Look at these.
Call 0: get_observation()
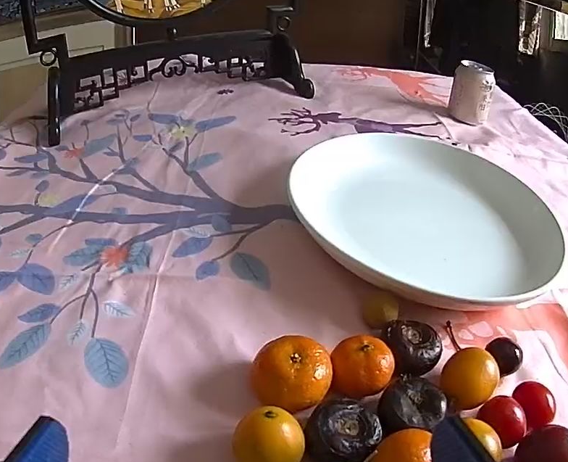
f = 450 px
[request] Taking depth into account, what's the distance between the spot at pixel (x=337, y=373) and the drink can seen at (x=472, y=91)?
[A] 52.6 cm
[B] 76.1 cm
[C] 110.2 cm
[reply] A
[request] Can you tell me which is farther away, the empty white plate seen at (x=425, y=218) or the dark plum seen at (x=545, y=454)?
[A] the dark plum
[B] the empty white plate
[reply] B
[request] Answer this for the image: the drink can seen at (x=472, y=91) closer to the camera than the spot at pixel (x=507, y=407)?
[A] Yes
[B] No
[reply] B
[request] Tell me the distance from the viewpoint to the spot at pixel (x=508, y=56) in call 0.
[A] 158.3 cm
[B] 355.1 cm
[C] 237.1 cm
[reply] C
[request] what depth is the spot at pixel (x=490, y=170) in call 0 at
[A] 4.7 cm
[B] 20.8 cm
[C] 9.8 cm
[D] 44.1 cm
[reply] D
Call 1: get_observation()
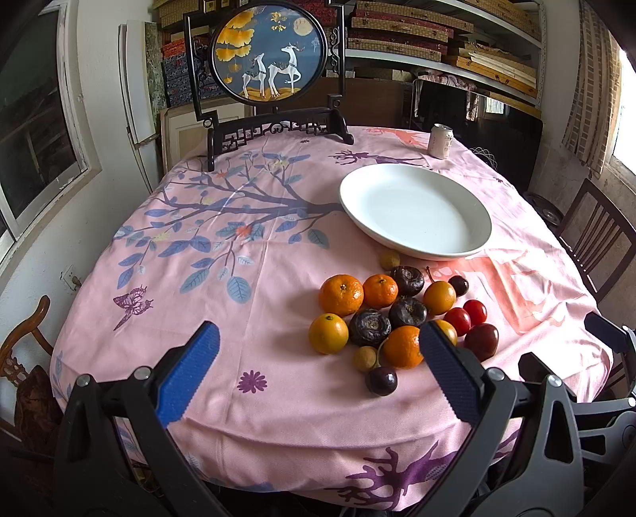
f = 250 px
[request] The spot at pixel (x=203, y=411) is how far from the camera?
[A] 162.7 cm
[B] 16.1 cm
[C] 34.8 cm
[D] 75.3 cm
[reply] B
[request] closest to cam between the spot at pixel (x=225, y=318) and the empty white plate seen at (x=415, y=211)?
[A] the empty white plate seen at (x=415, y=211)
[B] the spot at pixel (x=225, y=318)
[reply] B
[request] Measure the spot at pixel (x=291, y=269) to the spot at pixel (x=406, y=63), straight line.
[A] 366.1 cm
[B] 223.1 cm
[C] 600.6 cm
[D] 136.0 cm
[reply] D
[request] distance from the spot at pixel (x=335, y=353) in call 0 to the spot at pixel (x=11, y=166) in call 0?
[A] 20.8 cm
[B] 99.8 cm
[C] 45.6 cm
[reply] C
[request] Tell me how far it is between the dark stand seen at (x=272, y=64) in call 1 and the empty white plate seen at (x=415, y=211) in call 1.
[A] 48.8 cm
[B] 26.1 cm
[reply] A
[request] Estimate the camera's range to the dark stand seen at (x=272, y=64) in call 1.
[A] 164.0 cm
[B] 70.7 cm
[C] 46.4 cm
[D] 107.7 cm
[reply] C
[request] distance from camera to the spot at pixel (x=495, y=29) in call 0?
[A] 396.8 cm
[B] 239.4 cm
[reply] B
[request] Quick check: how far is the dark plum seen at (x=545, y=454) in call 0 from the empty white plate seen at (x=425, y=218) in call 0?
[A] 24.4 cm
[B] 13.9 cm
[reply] A
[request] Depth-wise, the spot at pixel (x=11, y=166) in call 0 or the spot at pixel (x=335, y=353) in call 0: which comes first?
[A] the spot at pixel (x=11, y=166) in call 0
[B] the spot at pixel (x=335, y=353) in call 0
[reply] B
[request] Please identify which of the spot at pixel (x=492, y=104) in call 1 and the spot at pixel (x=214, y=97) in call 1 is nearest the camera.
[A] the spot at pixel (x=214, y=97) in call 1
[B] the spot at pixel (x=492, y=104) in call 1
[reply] A
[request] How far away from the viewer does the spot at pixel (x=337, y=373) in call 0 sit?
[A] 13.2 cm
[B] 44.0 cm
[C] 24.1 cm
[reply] C
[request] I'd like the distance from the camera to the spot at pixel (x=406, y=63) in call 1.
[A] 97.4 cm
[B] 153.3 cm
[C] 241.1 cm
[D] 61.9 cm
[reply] A
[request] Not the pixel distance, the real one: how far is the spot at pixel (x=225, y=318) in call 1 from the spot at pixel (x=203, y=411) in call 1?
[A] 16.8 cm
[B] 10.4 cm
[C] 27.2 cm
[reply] B
